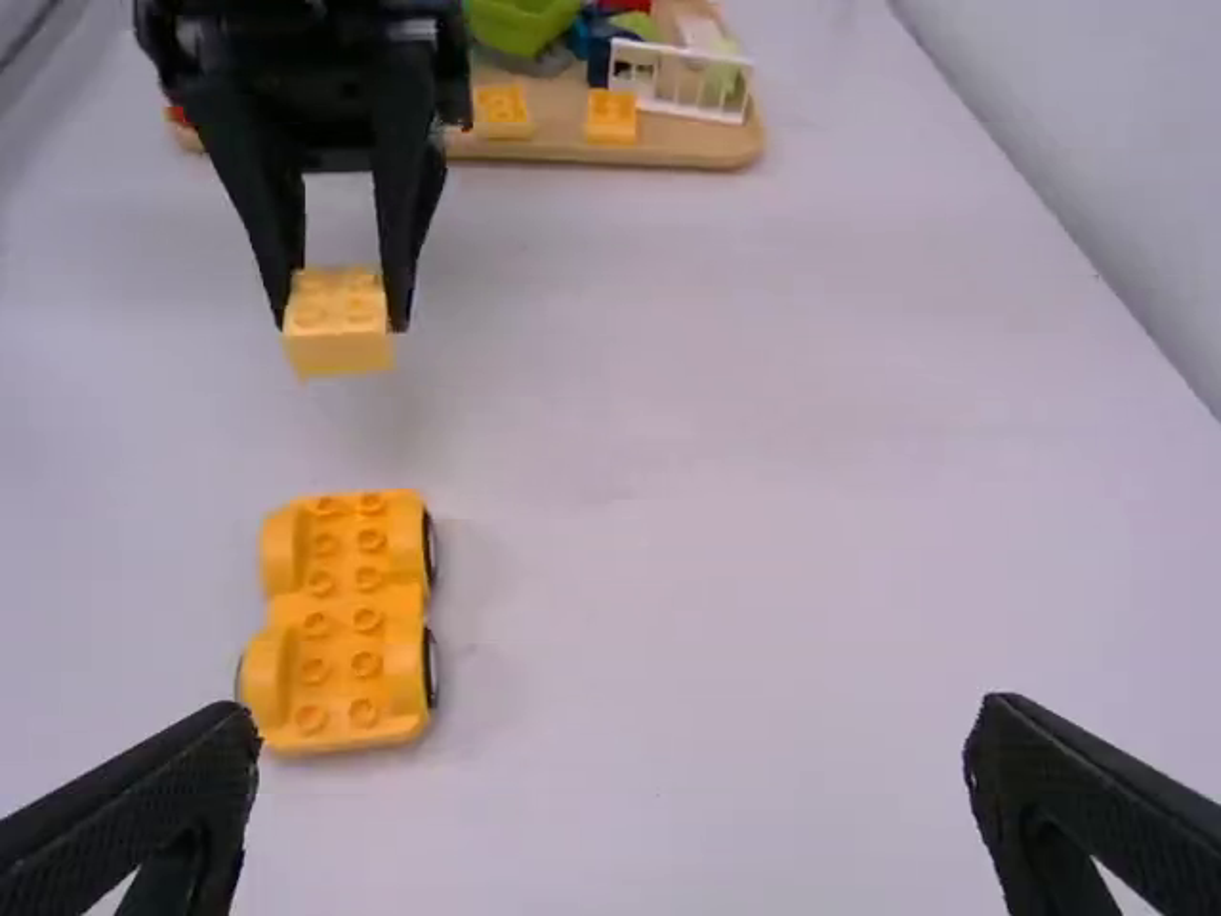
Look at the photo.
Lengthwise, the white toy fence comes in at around 10 cm.
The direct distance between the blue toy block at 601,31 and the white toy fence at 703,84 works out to 8 cm.
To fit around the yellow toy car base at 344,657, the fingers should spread 5 cm.
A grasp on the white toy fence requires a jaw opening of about 4 cm.
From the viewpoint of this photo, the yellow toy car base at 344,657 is 25 cm away.
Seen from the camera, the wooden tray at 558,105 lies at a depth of 51 cm.
